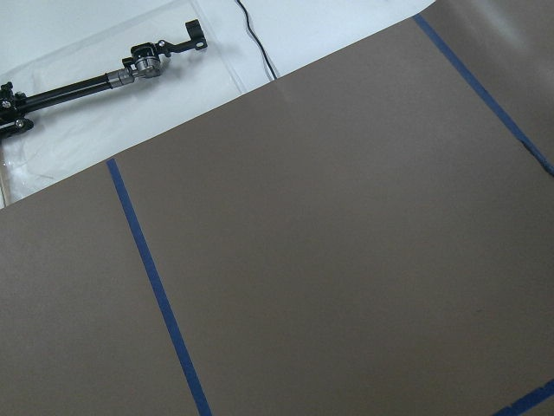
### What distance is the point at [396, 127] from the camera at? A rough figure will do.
about 439 millimetres

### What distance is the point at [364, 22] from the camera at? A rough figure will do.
about 621 millimetres

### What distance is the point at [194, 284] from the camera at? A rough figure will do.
about 398 millimetres

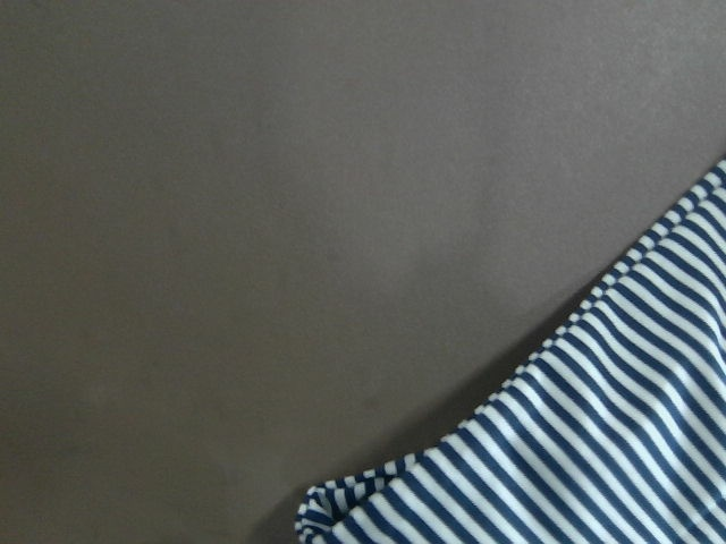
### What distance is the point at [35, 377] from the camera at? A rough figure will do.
about 150 millimetres

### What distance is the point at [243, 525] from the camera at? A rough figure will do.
about 158 millimetres

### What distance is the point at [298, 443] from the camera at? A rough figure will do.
about 160 millimetres

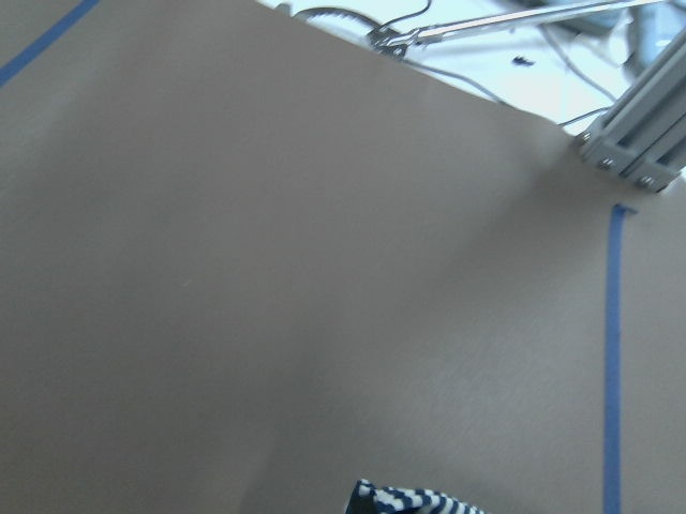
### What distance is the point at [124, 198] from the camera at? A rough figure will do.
about 271 millimetres

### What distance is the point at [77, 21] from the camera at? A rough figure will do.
about 330 millimetres

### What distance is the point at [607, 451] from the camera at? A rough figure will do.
about 262 millimetres

